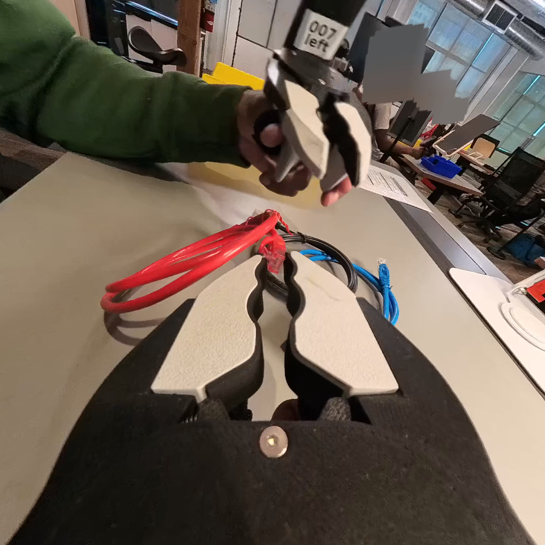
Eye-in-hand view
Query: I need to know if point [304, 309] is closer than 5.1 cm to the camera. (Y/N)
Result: N
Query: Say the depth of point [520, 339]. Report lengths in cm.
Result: 32.8 cm
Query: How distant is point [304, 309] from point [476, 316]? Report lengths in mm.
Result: 381 mm
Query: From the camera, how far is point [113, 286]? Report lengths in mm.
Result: 144 mm
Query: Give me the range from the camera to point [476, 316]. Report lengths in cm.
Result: 34.1 cm
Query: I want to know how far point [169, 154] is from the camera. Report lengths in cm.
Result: 31.7 cm
